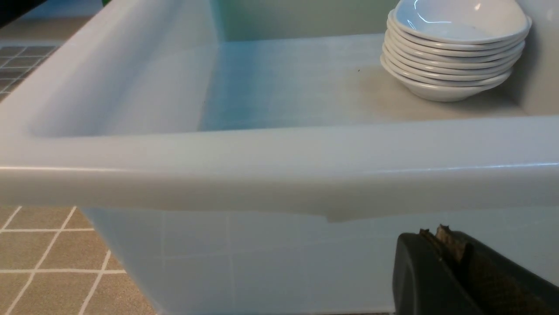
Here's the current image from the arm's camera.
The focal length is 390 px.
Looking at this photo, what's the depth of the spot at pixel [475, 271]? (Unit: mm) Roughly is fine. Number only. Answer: 95
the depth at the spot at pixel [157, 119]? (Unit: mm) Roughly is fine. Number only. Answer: 288
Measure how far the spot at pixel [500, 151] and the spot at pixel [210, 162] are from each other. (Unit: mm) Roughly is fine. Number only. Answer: 95
